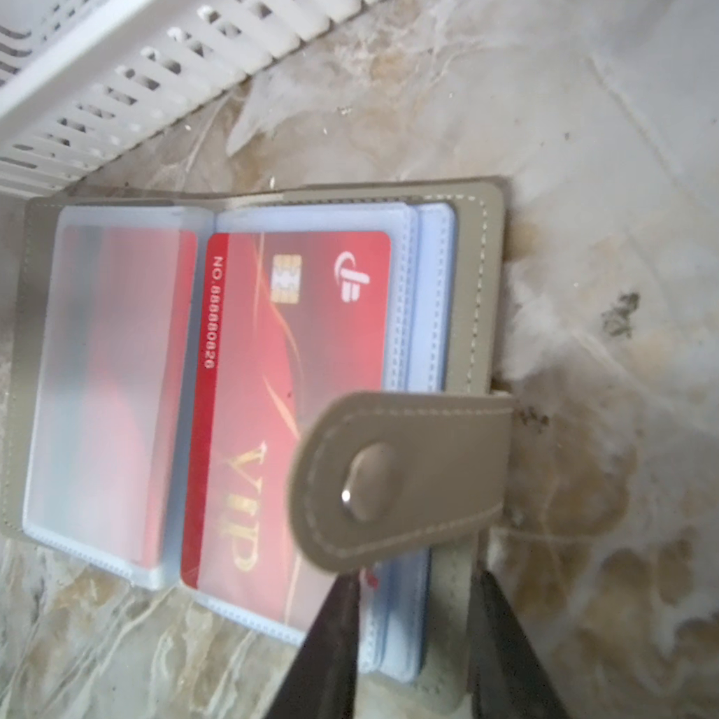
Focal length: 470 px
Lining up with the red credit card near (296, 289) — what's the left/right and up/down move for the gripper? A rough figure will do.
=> 0.03 metres left, then 0.05 metres up
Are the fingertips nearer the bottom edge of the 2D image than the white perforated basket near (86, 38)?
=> yes
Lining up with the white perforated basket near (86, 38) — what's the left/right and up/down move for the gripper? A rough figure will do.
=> 0.07 metres left, then 0.10 metres up
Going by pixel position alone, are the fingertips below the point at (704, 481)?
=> yes
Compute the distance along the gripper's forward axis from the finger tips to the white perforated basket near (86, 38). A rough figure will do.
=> roughly 0.05 metres
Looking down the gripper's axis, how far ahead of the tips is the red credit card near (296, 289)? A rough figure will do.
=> roughly 0.04 metres
